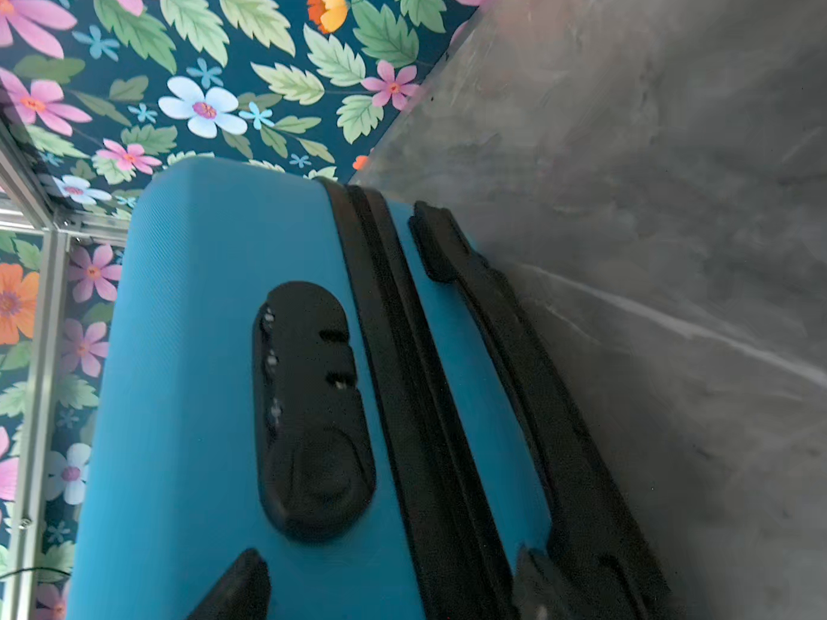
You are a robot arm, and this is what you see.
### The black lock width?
Approximately 31 millimetres

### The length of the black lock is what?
Approximately 78 millimetres

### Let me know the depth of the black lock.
Approximately 112 millimetres

